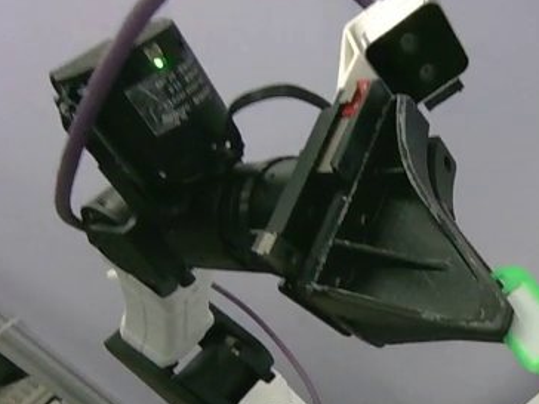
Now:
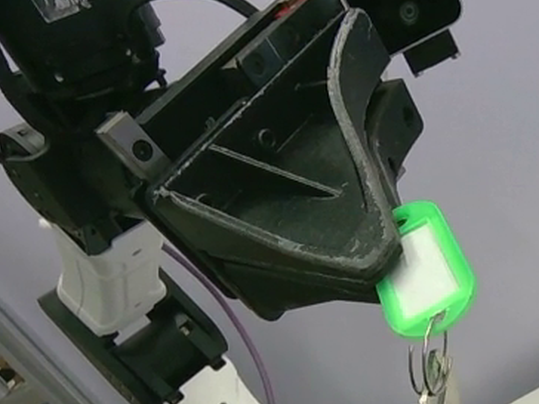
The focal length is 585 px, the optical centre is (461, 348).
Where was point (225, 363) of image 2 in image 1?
[275, 375]
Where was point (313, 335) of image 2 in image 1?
[355, 356]
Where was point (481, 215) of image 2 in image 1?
[481, 214]
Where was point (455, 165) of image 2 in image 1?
hidden
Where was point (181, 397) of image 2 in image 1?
out of view
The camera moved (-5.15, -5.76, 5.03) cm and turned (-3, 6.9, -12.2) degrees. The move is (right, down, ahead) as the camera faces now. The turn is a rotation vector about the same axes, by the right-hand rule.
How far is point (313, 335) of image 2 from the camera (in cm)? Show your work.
Same point in image 1: (355, 356)
Lens distortion: small
Corrected for the turn = (355, 356) rotated by (3, -6.9, 12.2) degrees = (285, 294)
Disparity in y = 294 - 335 = -41 px
Pixels from centre = 294 - 348 = -54 px
Depth = (focal length * move down - pixels from centre * move ahead) / disparity = (585 * (-5.76) - (-54) * 5.03) / (-41) = (-3369.6 - (-271.62)) / (-41) = -3097.98 / (-41) = 75.6 cm
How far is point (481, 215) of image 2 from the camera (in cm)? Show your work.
Same point in image 1: (481, 214)
Lens distortion: small
Corrected for the turn = (481, 214) rotated by (3, -6.9, 12.2) degrees = (442, 181)
Disparity in x = 442 - 481 = -39 px
Pixels from centre = 442 - 461 = -19 px
Depth = (focal length * move right - pixels from centre * move ahead) / disparity = (585 * (-5.15) - (-19) * 5.03) / (-39) = (-3012.75 - (-95.57)) / (-39) = -2917.18 / (-39) = 74.8 cm
